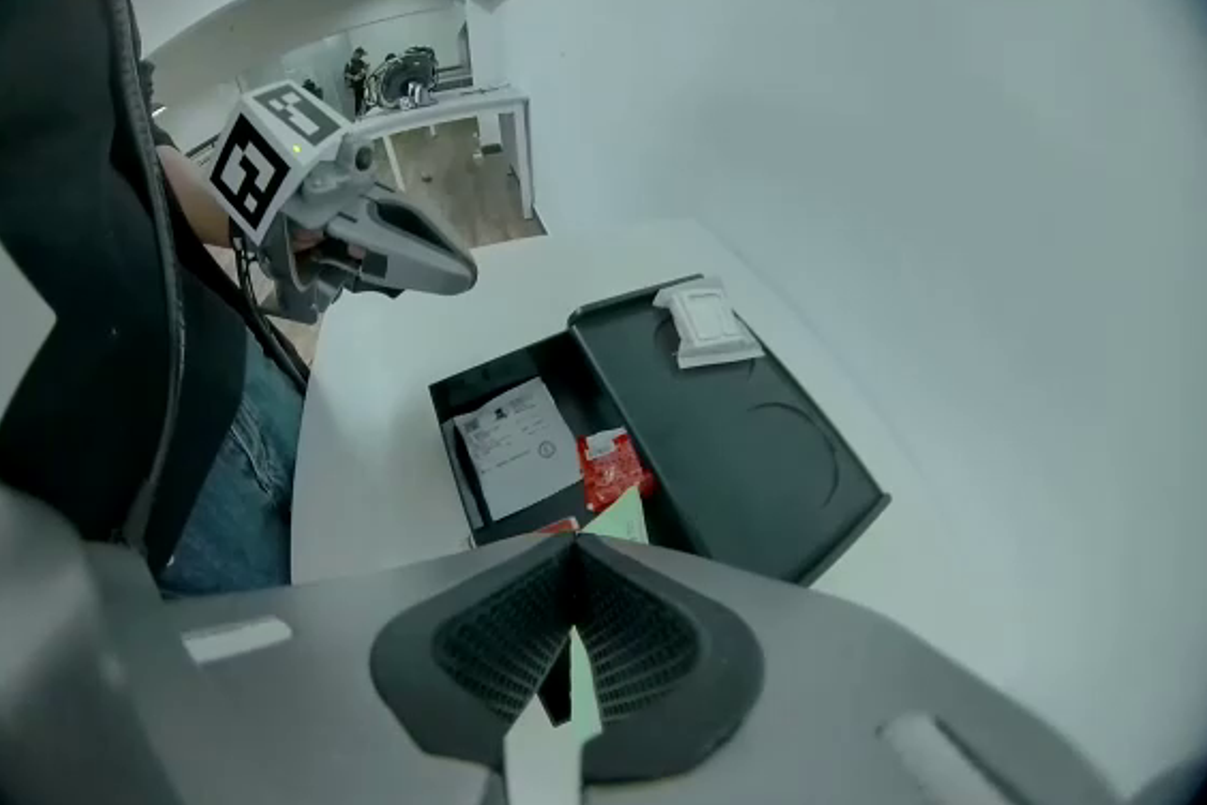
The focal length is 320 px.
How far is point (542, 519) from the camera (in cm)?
22.9
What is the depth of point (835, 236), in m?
0.305
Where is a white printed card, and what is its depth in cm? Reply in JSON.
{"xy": [518, 442], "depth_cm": 25.5}
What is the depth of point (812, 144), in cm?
28.8
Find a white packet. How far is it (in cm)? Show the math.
Pixel: (705, 322)
Edges: (689, 282), (722, 362)
Size in the image = √((722 − 689)² + (362 − 282)²) = 87 px
True size ≈ 6.9 cm
Distance from the camera = focal length × true size ÷ size in the image = 320 × 6.9 ÷ 87 = 25.4 cm
